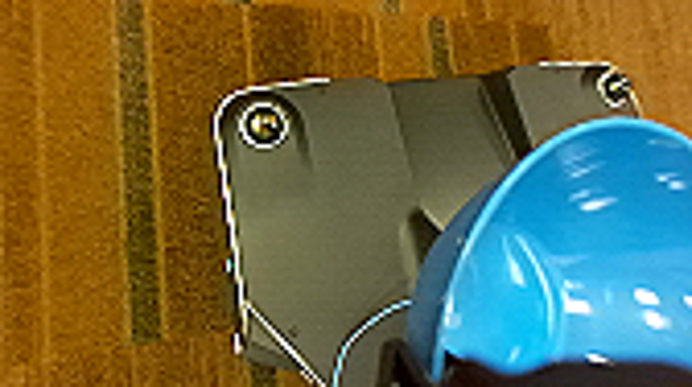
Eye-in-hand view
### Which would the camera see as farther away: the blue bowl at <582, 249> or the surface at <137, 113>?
the surface at <137, 113>

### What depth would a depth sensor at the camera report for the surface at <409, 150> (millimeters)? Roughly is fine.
515mm

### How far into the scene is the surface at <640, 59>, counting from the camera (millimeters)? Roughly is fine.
1032mm

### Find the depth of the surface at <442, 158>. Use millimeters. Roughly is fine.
526mm

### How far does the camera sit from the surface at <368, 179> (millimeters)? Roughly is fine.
454mm

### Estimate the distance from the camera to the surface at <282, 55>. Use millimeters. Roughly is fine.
761mm

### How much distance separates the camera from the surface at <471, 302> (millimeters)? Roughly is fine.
167mm

